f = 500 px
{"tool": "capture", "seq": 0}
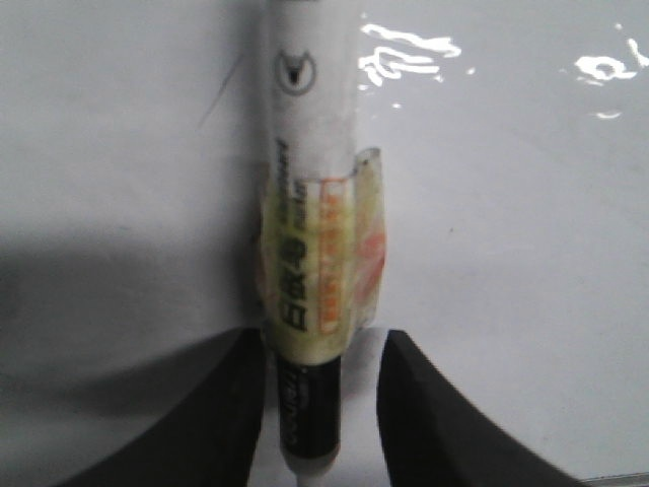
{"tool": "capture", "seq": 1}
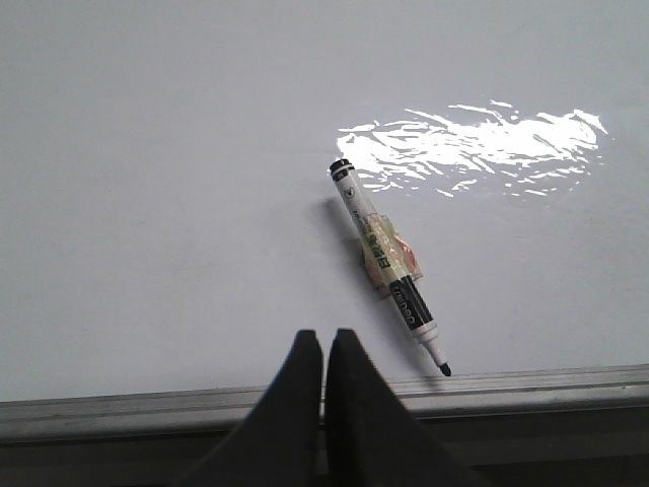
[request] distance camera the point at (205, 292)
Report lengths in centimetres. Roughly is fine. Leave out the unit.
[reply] 30
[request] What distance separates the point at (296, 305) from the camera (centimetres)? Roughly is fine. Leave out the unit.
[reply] 29
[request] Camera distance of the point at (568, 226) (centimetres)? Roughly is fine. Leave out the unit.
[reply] 32
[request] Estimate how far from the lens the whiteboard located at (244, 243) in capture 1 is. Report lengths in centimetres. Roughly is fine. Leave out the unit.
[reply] 31
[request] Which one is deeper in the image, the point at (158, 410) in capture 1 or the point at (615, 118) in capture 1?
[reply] point at (615, 118) in capture 1
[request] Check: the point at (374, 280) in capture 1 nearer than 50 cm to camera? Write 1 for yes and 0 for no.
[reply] 1
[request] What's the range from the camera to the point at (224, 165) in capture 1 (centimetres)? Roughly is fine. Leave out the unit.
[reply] 33
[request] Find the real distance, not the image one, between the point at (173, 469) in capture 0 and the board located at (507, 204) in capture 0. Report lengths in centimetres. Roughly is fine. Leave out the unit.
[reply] 9
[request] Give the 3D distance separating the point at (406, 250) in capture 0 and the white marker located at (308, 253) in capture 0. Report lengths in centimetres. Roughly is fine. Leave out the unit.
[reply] 4
